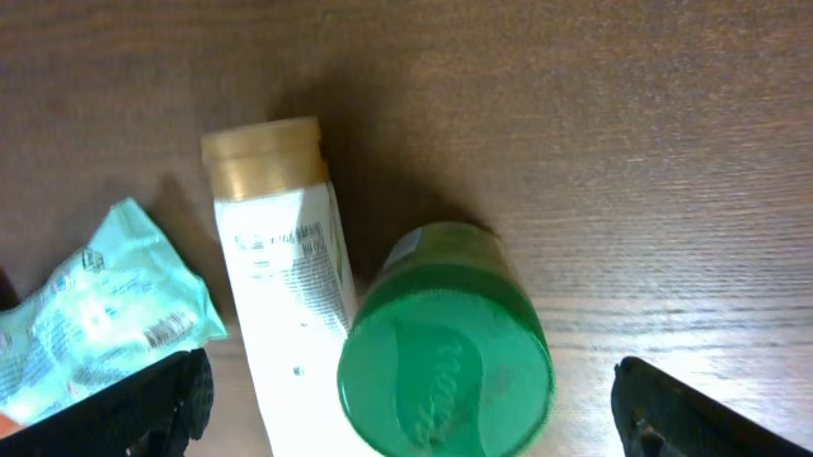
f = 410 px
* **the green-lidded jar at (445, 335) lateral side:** right
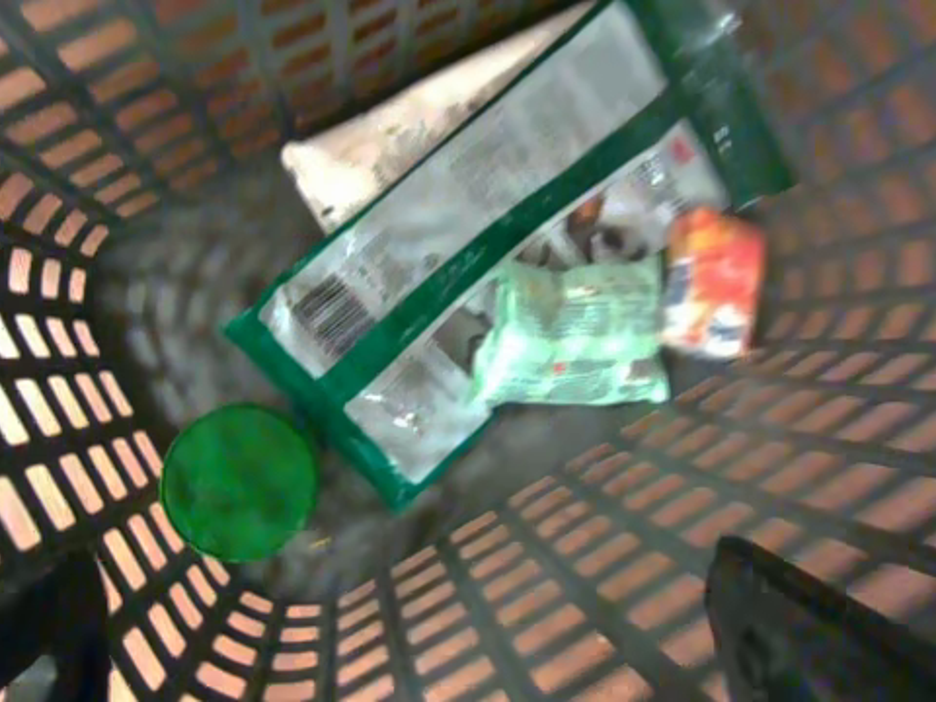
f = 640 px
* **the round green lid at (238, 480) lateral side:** left
